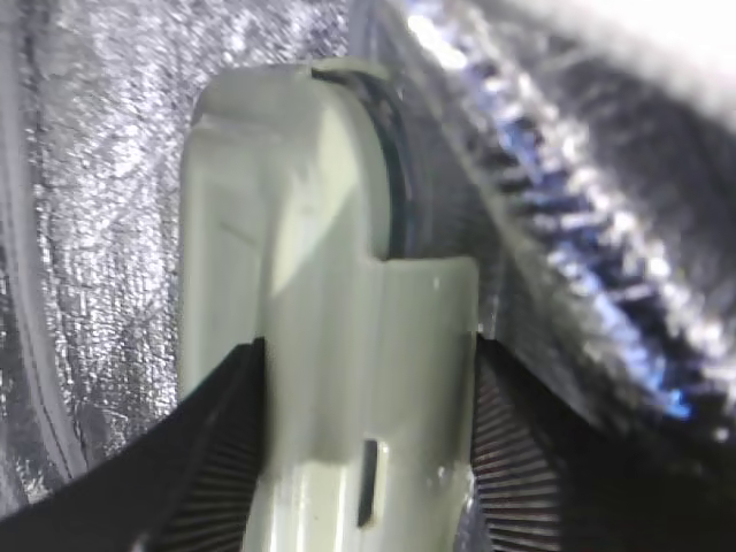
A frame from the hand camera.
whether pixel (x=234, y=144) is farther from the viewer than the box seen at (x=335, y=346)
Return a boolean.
true
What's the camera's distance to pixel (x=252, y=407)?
I'd say 0.101 meters.
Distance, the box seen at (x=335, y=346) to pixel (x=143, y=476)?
The distance is about 0.038 meters.
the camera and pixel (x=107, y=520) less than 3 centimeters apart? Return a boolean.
false
